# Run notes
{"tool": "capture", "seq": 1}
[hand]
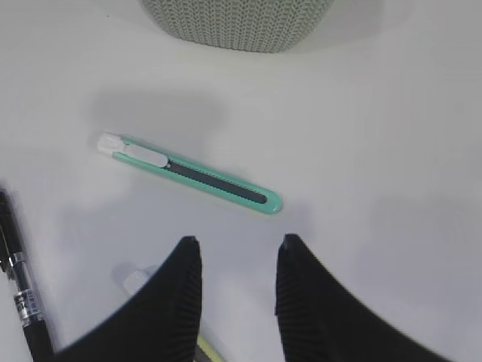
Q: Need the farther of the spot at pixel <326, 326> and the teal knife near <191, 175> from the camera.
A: Depth comparison of the spot at pixel <326, 326> and the teal knife near <191, 175>: the farther is the teal knife near <191, 175>.
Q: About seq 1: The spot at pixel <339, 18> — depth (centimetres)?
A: The camera depth at the spot at pixel <339, 18> is 32 centimeters.
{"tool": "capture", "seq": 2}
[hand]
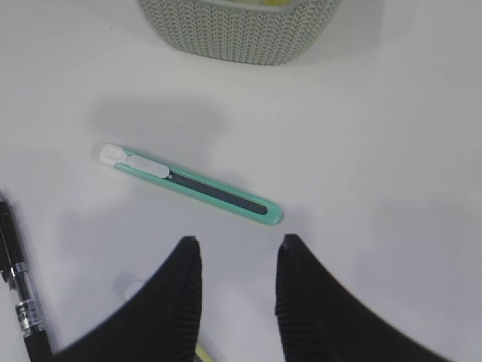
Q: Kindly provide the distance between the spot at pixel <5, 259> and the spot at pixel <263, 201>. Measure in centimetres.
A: Going straight from the spot at pixel <5, 259> to the spot at pixel <263, 201> covers 16 centimeters.
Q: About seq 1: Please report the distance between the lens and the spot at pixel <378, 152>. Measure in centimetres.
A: Seen from the camera, the spot at pixel <378, 152> lies at a depth of 29 centimeters.
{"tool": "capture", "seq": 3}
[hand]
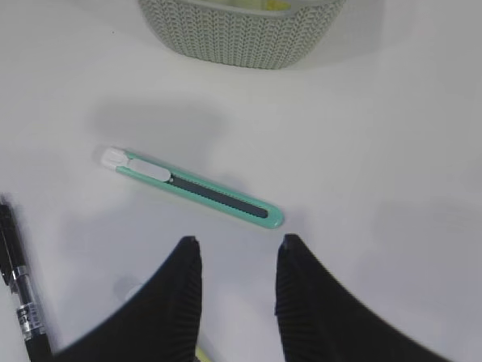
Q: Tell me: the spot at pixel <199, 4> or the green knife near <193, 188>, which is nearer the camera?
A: Of the spot at pixel <199, 4> and the green knife near <193, 188>, the camera is closer to the spot at pixel <199, 4>.
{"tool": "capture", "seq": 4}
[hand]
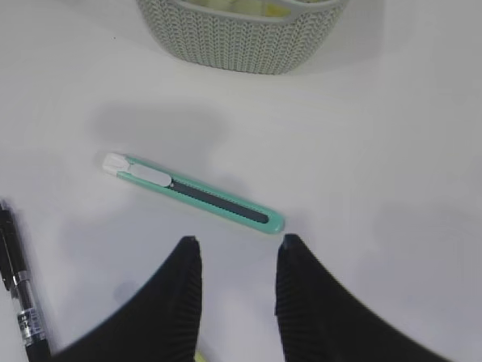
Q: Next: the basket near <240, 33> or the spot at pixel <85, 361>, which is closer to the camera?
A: Of the two, the basket near <240, 33> and the spot at pixel <85, 361>, the one nearest the camera is the spot at pixel <85, 361>.
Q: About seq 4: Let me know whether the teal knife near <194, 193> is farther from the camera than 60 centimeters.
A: No
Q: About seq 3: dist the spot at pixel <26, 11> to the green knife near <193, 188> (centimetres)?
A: Straight-line distance, the spot at pixel <26, 11> to the green knife near <193, 188>: 21 centimeters.
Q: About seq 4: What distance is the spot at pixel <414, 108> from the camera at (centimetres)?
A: The camera is separated from the spot at pixel <414, 108> by 31 centimeters.
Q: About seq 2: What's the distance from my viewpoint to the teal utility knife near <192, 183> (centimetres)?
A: The teal utility knife near <192, 183> sits 27 centimeters from the camera.
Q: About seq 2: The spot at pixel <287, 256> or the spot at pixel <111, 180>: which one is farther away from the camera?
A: Seen from the camera, of the spot at pixel <287, 256> and the spot at pixel <111, 180> the further one is the spot at pixel <111, 180>.
